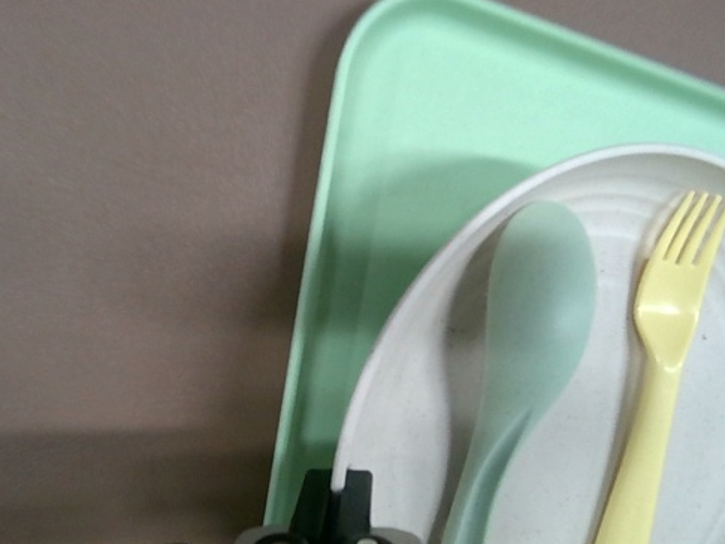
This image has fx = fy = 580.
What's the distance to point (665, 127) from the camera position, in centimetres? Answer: 23.4
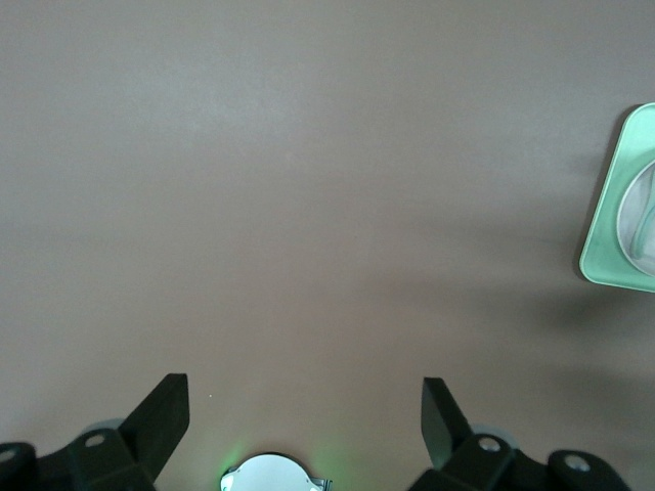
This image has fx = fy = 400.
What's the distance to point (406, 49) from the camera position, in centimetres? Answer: 55.2
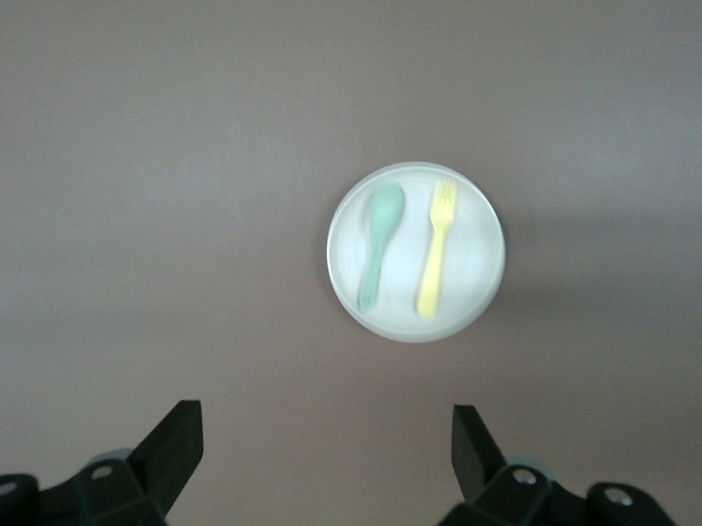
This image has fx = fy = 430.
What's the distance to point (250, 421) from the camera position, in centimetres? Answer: 54.6
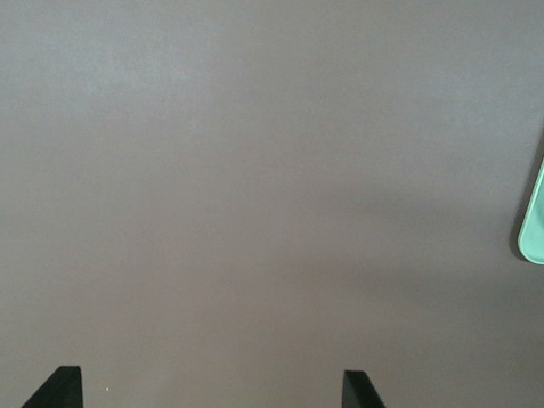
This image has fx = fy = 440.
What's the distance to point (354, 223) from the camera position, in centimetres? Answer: 62.4
